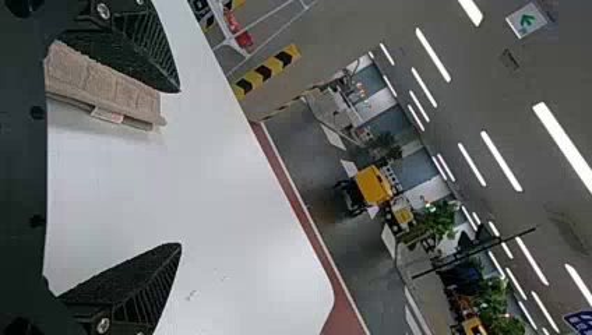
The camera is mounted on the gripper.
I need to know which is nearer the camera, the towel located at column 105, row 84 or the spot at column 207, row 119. The towel located at column 105, row 84
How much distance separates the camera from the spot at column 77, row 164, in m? 0.24 metres
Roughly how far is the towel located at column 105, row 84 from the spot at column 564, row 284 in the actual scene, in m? 8.15 metres
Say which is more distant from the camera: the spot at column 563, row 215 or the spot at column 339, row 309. The spot at column 563, row 215
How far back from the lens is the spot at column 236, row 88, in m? 2.41 metres
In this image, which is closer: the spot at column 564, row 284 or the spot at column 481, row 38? The spot at column 481, row 38
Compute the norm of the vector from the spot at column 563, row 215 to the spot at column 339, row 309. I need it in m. 3.95 metres
